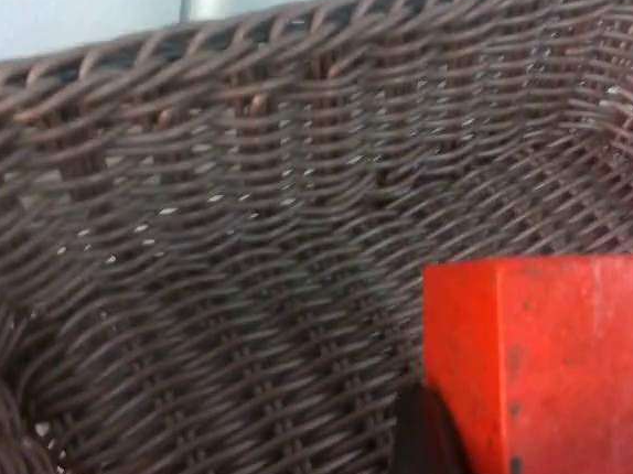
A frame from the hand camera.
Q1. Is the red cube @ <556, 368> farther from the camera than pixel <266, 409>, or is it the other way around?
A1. pixel <266, 409>

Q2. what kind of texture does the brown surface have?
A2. woven, like wicker

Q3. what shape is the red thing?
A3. boxy, with flat sides and a straight edge

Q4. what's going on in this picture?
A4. a close-up looking into a dark brown woven basket, with a bright red boxy object with scuff marks at the lower right.

